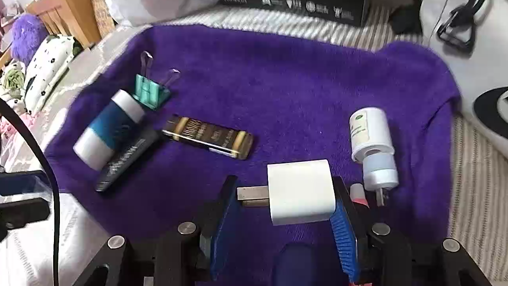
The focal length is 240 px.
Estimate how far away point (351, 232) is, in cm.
7.6
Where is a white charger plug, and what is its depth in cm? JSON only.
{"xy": [301, 192], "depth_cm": 10.0}
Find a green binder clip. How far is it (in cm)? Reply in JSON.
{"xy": [149, 90], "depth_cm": 21.4}
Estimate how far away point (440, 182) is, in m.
0.127
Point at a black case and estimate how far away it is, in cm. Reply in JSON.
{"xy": [127, 160], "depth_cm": 17.5}
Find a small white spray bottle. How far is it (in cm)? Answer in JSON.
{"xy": [372, 146], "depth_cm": 15.1}
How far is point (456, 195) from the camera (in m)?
0.150
